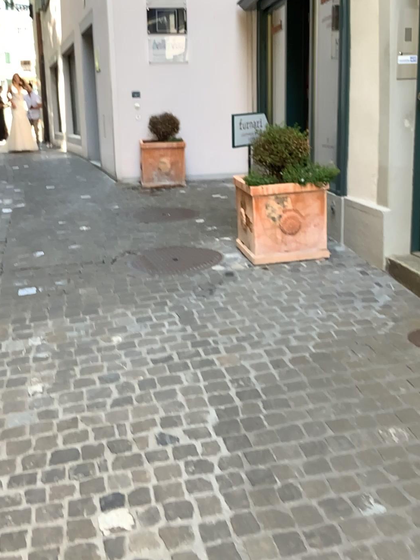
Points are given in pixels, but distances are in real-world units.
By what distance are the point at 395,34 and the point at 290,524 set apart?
3032mm

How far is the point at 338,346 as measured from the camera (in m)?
3.21

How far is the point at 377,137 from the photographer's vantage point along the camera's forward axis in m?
4.16

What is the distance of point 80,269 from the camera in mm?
4645

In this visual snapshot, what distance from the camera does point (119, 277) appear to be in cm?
440

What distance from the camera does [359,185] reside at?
4.56 metres

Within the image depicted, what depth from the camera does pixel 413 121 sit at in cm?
400

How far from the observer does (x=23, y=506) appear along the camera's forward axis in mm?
2182

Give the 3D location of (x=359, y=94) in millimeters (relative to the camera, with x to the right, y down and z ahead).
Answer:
(1041, -1287, 4439)

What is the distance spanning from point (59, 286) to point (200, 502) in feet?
7.91

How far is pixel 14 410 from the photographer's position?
275 centimetres

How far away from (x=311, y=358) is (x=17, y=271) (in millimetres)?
2463

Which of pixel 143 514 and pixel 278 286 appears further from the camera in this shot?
pixel 278 286

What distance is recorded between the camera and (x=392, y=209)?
413cm

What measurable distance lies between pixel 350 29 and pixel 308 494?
3.41 metres

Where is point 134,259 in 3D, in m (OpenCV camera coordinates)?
(-0.56, -0.15, 4.80)

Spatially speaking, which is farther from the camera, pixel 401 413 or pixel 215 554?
pixel 401 413

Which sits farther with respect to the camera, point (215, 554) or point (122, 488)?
point (122, 488)

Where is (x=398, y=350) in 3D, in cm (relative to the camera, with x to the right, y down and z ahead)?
(91, 33, 315)

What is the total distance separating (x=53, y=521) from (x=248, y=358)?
4.19 feet

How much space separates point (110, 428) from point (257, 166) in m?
2.52

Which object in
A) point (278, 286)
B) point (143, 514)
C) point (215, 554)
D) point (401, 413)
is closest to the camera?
point (215, 554)

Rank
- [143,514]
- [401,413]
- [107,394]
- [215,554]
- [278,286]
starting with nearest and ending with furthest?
[215,554] → [143,514] → [401,413] → [107,394] → [278,286]
